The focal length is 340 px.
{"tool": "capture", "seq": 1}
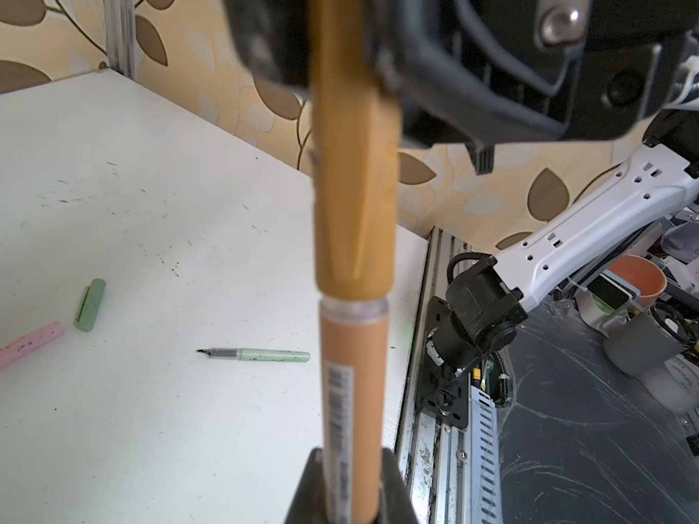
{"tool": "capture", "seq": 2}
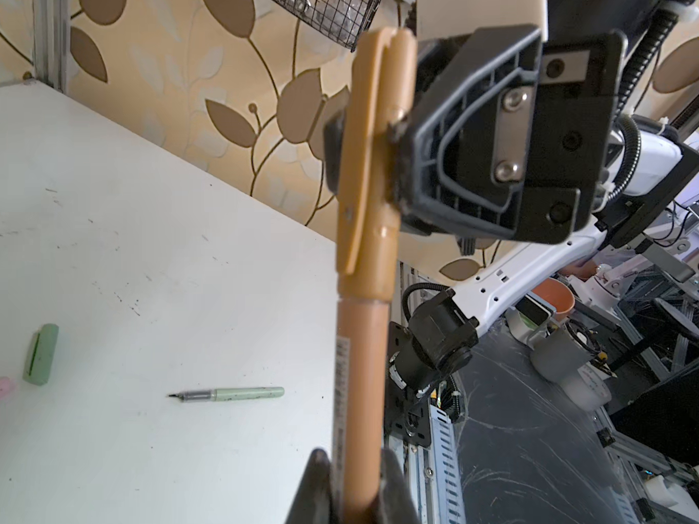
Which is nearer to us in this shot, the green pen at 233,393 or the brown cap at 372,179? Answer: The nearer to the camera, of the green pen at 233,393 and the brown cap at 372,179, is the brown cap.
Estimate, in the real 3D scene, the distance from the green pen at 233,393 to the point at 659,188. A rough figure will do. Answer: The straight-line distance between the green pen at 233,393 and the point at 659,188 is 0.52 m.
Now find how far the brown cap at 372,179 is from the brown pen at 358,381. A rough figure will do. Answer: As the crow flies, the brown pen at 358,381 to the brown cap at 372,179 is 0.04 m.
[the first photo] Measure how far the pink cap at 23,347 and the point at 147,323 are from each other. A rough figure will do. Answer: The distance separating the pink cap at 23,347 and the point at 147,323 is roughly 0.10 m.
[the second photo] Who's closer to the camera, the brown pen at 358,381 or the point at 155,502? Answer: When the brown pen at 358,381 and the point at 155,502 are compared by distance to the camera, the closer is the brown pen at 358,381.
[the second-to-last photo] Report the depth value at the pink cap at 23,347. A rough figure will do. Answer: The estimated depth of the pink cap at 23,347 from the camera is 0.31 m.
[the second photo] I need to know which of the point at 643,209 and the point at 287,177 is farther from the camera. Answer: For the point at 643,209 versus the point at 287,177, the deeper object is the point at 287,177.
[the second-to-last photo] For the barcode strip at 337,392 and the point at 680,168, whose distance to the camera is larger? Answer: Checking the barcode strip at 337,392 against the point at 680,168, the farther from the camera turns out to be the point at 680,168.
